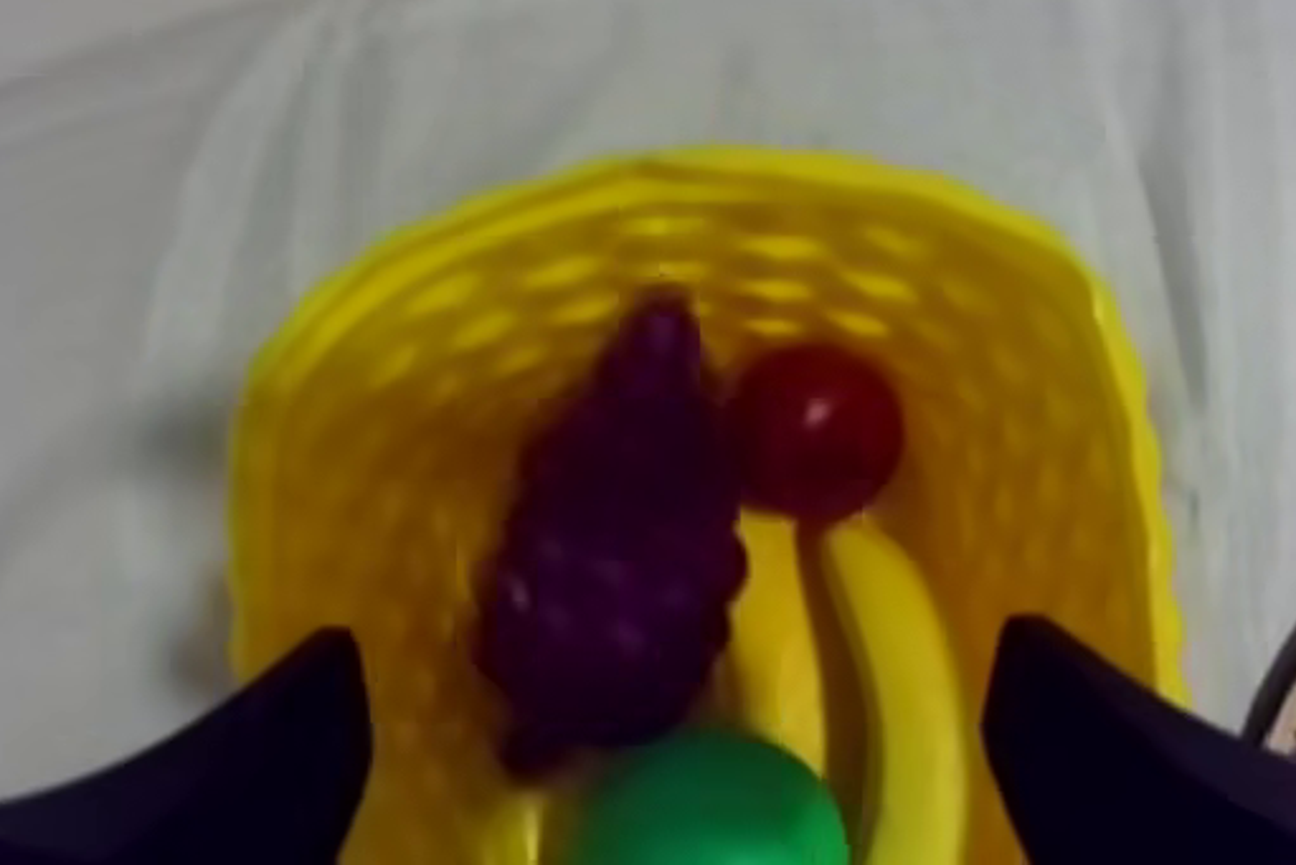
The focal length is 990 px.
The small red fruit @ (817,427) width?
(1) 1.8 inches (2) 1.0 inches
(1) 1.8 inches
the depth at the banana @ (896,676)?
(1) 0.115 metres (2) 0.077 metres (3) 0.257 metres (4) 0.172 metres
(3) 0.257 metres
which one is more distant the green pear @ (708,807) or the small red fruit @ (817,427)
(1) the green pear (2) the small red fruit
(2) the small red fruit
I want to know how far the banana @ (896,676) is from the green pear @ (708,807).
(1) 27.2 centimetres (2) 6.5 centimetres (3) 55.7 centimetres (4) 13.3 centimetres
(2) 6.5 centimetres
